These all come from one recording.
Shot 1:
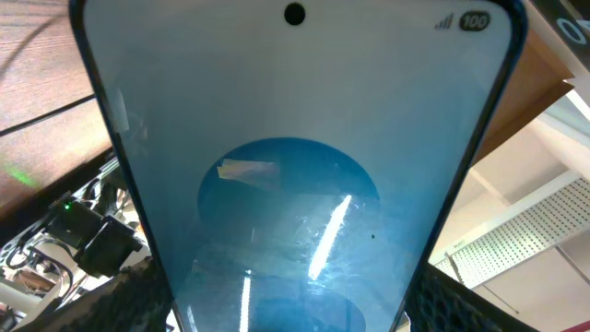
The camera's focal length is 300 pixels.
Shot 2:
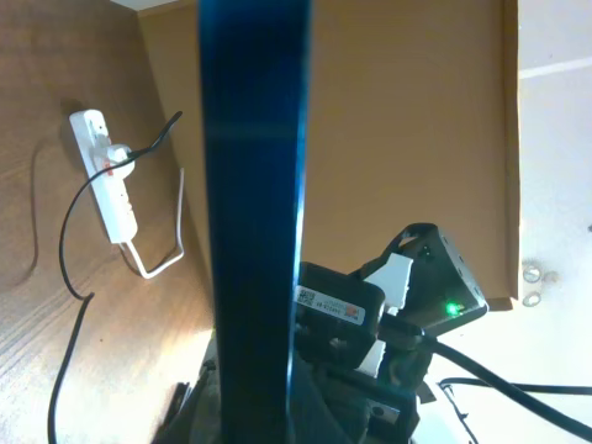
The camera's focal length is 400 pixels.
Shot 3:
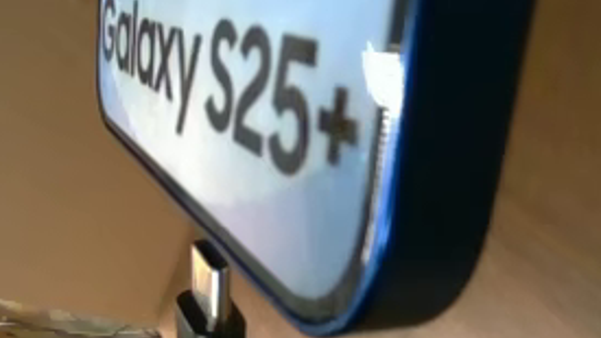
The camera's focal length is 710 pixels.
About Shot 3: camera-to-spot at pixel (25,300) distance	0.8 m
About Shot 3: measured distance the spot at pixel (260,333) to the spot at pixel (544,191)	0.3 m
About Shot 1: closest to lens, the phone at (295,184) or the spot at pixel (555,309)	the phone at (295,184)
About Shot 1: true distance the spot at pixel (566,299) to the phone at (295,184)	3.3 m
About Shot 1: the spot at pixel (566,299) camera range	2.4 m
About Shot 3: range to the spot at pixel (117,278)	0.8 m
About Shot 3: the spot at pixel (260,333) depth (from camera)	0.7 m
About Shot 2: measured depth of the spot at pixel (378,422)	0.2 m
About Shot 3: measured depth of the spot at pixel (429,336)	0.5 m
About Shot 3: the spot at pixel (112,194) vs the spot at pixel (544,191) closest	the spot at pixel (544,191)
